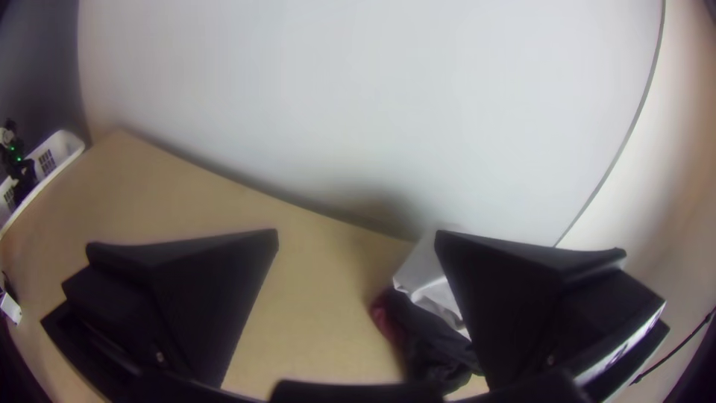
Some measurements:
(1) What is the Euclidean distance between pixel 515,42 and pixel 381,92, in inches? No need to be exact. Spell it out.
Solution: Twelve inches.
(2) Say how far pixel 200,177 is from pixel 221,287. Measure in inches. No need to be exact. Spell it out.
Solution: Twenty-four inches.
(3) the camera and pixel 221,287 more than 6 inches apart?
Solution: No.
(4) Of the two, pixel 373,310 and pixel 200,177, which is closest to the camera?
Solution: Pixel 373,310.
(5) What's the depth of pixel 470,227 in this frame, in inches? No need to be exact. Spell it out.
Solution: Twenty-six inches.
(6) For this image, determine the depth of pixel 381,92. Measure in inches. No need to be exact. Spell it out.
Solution: Twenty inches.
